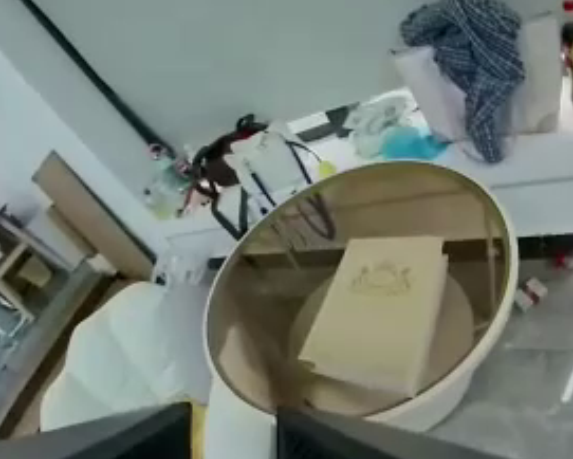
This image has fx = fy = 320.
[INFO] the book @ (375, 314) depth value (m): 0.43
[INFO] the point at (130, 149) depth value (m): 1.40
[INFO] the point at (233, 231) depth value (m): 1.23
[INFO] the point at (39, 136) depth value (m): 1.34
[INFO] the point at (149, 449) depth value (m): 0.07
